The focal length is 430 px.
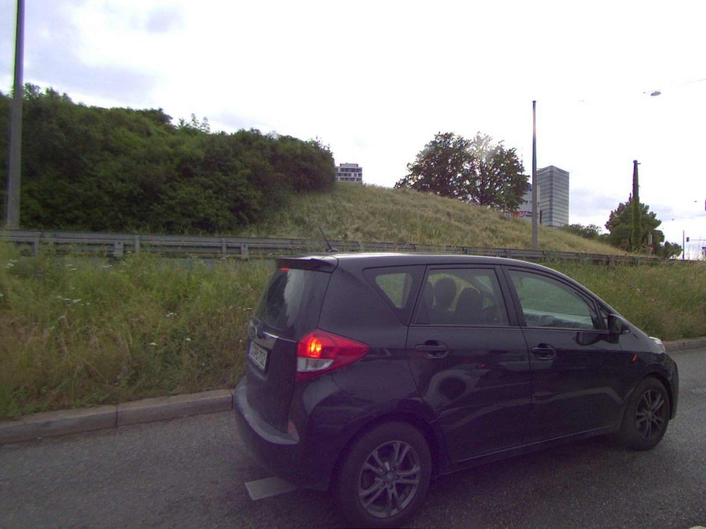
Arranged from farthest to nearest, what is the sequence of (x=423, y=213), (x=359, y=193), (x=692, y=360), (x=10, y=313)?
(x=359, y=193)
(x=423, y=213)
(x=692, y=360)
(x=10, y=313)

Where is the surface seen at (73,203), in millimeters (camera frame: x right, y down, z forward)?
(-12319, -2584, 20174)

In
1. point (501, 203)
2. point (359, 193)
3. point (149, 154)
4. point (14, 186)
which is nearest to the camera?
point (14, 186)

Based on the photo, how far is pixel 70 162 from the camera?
67.0 feet

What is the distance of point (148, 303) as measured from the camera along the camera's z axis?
19.9 feet

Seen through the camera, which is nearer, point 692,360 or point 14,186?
point 692,360

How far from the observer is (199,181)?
23283mm

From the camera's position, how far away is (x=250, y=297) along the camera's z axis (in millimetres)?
2809

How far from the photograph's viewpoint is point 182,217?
21633mm

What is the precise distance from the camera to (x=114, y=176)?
67.7ft

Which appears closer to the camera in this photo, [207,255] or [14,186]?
[207,255]

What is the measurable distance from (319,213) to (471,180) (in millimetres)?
27633

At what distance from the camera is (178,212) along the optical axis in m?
21.9

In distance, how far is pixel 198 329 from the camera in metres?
6.15

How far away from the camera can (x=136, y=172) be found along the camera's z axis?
20.8m

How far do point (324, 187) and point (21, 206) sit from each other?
2037 centimetres

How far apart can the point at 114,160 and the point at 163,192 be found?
2.42 metres

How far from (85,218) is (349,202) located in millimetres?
16027

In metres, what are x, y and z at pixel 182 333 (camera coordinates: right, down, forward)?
(-2.06, 0.81, 5.42)

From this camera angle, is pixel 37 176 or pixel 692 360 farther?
pixel 37 176

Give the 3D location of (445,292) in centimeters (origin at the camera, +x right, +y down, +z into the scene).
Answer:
(68, 20, 311)

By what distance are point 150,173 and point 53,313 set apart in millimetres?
17402

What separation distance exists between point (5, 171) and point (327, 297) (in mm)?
21651
